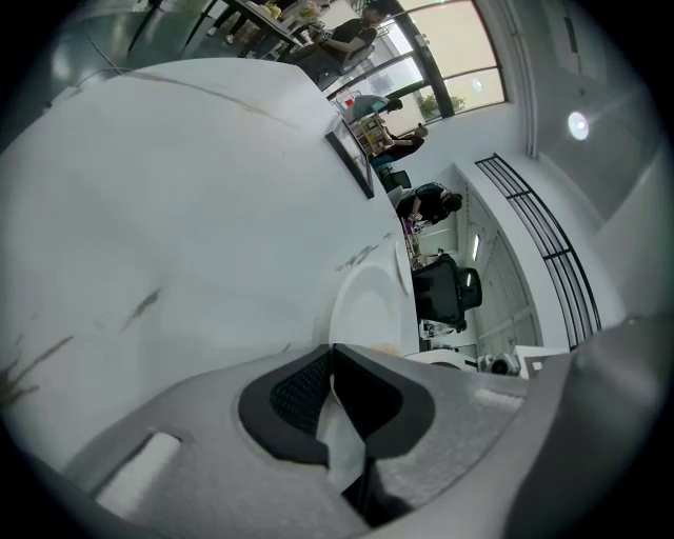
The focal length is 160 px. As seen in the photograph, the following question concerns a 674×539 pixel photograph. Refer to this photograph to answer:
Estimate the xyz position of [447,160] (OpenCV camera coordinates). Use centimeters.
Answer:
(294.1, -278.2, 313.1)

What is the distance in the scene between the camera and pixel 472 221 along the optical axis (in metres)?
3.678

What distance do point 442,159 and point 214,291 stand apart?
505.6 cm

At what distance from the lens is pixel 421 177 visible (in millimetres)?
3585

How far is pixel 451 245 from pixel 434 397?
565.6 centimetres

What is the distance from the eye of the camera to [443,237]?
172.93 inches

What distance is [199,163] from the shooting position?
0.062 m

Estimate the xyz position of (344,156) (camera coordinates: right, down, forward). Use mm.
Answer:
(20, -195, 244)

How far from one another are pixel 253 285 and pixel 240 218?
3.9 centimetres

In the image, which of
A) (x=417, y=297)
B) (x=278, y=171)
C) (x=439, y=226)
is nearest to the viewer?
(x=278, y=171)

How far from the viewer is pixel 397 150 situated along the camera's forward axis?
2299 millimetres

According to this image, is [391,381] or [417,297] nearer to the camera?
[391,381]

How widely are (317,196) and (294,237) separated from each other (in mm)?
66

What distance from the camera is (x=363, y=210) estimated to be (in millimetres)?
268

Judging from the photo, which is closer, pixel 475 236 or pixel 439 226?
pixel 475 236

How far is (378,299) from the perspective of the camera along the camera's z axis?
0.634 feet

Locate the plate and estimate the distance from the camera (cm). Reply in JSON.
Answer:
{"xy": [369, 306], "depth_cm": 17.4}

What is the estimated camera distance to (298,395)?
0.223 feet
